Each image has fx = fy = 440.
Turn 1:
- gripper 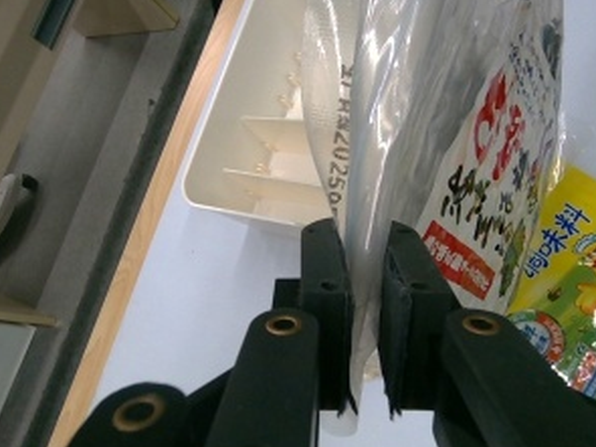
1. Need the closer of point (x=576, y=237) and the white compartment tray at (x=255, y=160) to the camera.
point (x=576, y=237)
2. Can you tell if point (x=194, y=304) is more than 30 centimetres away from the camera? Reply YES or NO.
YES
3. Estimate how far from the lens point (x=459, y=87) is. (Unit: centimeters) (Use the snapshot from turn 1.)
about 11.4 centimetres
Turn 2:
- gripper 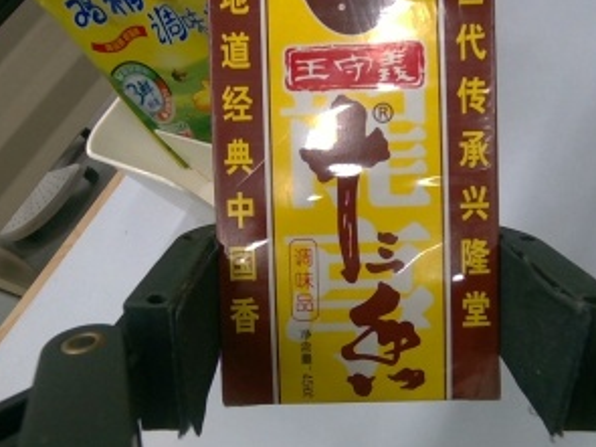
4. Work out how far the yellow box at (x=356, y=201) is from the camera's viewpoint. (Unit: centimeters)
about 8.0 centimetres
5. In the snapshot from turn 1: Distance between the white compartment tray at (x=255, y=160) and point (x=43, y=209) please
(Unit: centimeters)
about 154.9 centimetres
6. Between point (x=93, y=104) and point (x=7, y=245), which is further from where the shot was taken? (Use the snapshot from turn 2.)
point (x=7, y=245)
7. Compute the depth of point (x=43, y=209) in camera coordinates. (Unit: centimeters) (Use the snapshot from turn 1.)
about 166.6 centimetres
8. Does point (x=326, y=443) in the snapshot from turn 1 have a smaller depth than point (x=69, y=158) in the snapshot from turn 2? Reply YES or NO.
YES
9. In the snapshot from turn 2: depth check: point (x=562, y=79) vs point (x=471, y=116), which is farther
point (x=562, y=79)
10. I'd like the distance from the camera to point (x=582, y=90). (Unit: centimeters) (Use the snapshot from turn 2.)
about 23.2 centimetres
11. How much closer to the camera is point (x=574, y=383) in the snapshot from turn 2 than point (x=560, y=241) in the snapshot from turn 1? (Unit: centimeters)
23.0 centimetres
